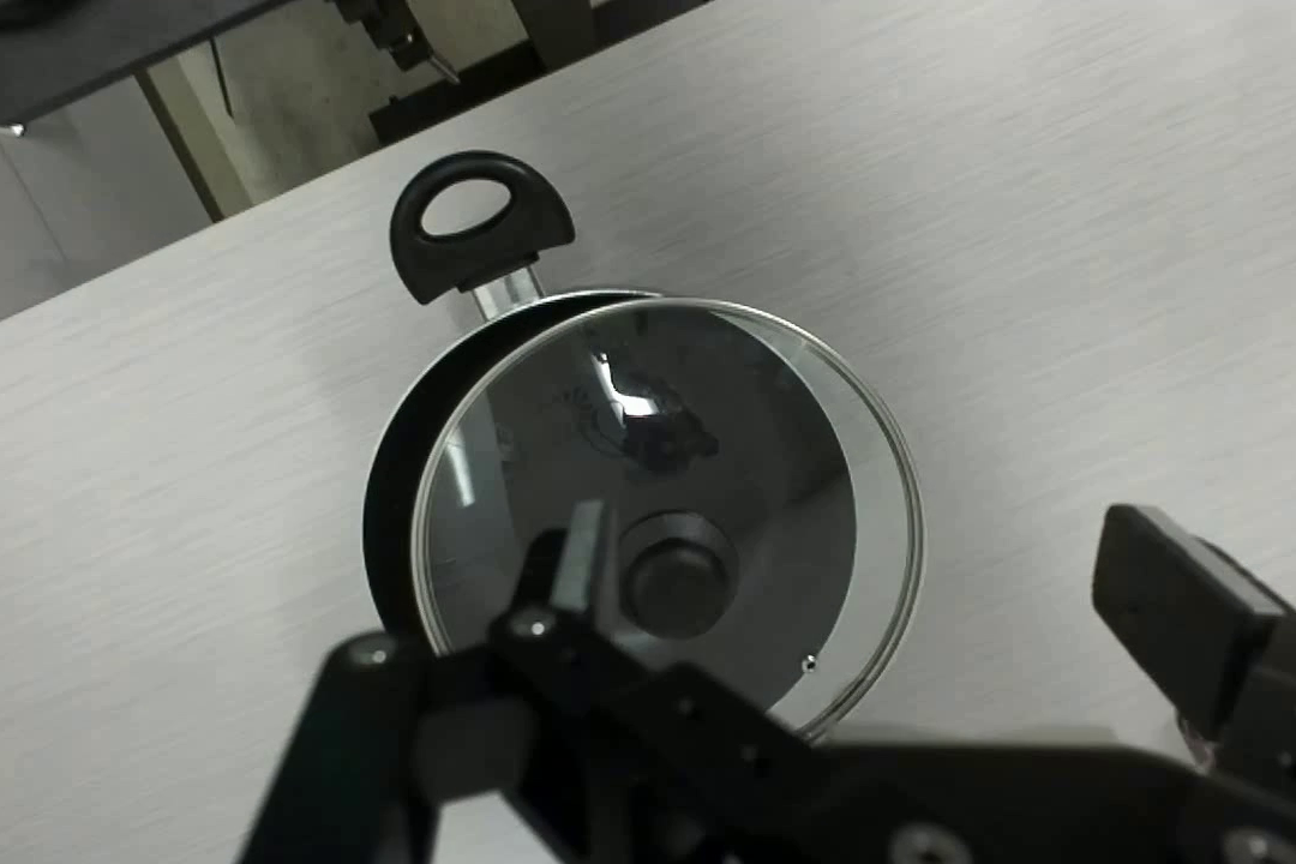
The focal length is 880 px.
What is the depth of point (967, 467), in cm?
55.3
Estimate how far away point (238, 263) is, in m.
0.497
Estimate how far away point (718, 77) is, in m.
0.493
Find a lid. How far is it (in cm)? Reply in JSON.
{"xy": [678, 412], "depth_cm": 42.1}
